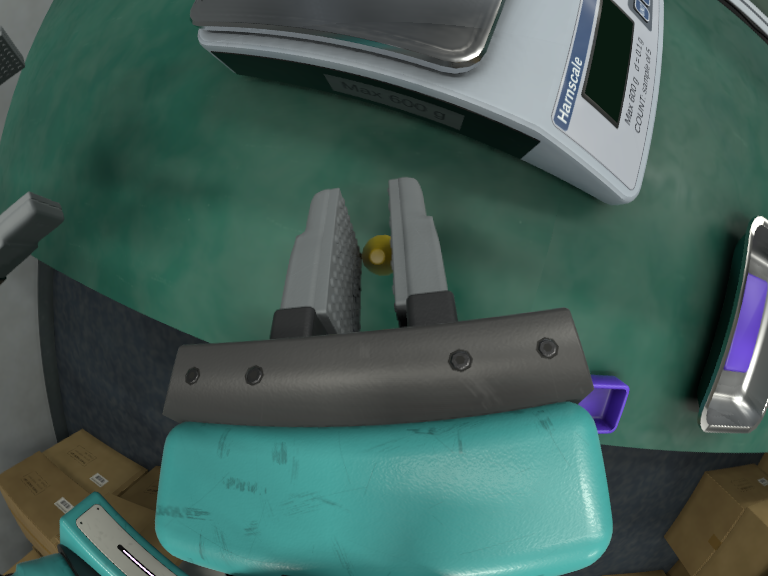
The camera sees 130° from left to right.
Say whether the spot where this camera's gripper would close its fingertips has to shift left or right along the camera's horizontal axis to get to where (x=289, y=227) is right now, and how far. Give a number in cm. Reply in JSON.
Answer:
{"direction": "left", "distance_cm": 5.1}

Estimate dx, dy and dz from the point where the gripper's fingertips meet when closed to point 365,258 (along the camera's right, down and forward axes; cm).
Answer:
(-0.3, 1.4, 0.4)

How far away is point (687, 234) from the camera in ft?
0.533

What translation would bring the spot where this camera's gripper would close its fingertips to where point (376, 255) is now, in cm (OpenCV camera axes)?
(0.1, 1.3, -0.4)

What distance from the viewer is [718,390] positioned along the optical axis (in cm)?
16.9

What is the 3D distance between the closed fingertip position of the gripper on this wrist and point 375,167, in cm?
6.7

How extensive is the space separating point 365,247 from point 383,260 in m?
0.015

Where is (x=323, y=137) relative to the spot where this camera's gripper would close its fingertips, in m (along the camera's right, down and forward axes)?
(-0.031, -0.062, 0.054)

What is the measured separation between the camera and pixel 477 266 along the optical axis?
0.183 metres

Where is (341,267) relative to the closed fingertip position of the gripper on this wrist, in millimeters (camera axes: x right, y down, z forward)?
(-9, 19, -23)

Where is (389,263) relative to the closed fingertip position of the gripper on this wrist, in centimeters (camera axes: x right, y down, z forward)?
(0.6, 1.6, 0.2)

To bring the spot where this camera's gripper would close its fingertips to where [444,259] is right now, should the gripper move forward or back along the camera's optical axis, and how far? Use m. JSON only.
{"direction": "forward", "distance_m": 0.055}

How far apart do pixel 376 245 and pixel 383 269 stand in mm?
10

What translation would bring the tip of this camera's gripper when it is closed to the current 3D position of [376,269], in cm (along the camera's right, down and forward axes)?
(0.1, 1.8, 0.3)

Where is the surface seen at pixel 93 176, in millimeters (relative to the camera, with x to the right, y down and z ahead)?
(-250, -96, 205)

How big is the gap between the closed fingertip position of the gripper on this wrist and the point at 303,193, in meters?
0.079

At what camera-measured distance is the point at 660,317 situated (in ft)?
0.565

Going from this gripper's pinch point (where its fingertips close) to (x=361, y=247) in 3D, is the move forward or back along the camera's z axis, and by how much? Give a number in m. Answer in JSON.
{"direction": "forward", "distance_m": 0.059}

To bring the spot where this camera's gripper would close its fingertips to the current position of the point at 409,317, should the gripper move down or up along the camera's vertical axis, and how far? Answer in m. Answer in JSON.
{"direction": "down", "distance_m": 0.032}
